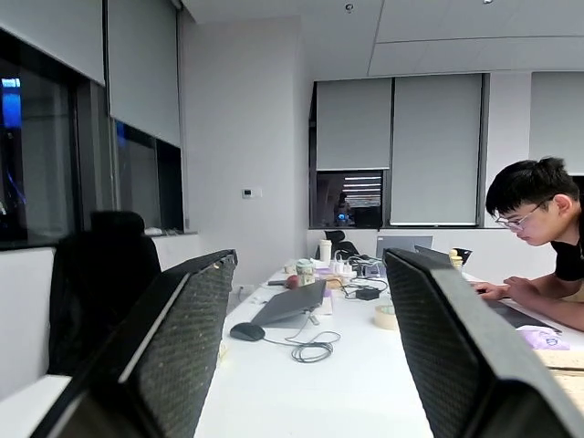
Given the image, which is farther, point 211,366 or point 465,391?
point 211,366

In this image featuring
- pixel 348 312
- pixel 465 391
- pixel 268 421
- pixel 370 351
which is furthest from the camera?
pixel 348 312

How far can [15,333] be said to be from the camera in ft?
3.345

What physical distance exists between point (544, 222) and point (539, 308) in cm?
30.2

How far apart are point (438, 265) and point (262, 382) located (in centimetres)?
56.2

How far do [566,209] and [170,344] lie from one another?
1064 mm

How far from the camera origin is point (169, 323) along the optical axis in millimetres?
61

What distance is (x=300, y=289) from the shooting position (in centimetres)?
104.0

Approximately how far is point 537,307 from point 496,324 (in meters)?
1.138

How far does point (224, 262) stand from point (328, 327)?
2.571 ft

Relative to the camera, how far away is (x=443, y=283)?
0.068 metres

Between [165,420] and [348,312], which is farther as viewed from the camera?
[348,312]

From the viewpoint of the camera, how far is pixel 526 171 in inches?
31.96

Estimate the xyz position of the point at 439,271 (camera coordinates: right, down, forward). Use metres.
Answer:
(0.035, 0.009, 0.072)

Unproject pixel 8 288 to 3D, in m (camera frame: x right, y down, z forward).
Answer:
(-1.074, 0.186, 1.001)

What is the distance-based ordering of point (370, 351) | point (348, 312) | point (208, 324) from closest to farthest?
1. point (208, 324)
2. point (370, 351)
3. point (348, 312)

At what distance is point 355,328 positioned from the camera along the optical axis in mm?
817

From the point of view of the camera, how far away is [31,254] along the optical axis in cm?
108.9

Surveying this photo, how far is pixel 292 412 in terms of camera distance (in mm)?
463

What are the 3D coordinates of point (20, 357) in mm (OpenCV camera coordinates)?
(-1061, 449, 1027)

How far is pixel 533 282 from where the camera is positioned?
989mm

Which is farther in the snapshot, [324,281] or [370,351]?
[324,281]

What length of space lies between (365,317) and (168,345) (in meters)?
0.917
